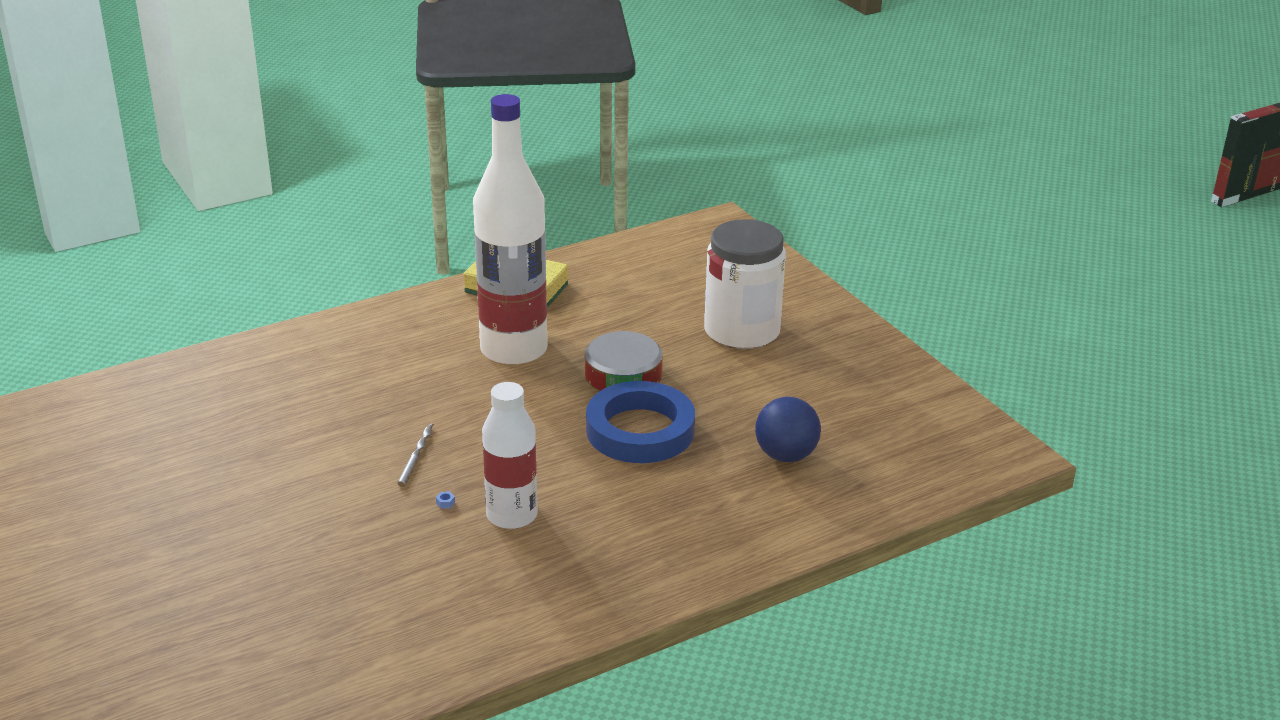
The jar @ <744, 284> is at a depth of 1.78m.
The nearer to the camera, of pixel <125, 685> and pixel <743, 263>, is pixel <125, 685>.
The bottle @ <510, 246> appears at a camera distance of 1.72m.
The camera's distance to pixel <539, 696> comes out to 1.42m.
Comparing how far pixel <905, 112> and pixel <533, 266> are from the camera, the nearer is pixel <533, 266>.
